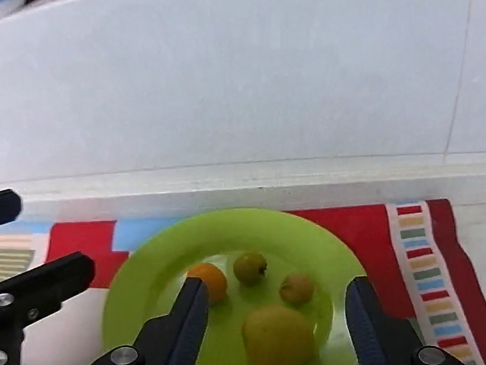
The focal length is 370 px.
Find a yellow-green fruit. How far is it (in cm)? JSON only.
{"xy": [276, 334], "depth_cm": 22.3}
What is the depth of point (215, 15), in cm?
27.5
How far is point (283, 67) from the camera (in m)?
0.306
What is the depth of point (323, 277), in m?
0.303
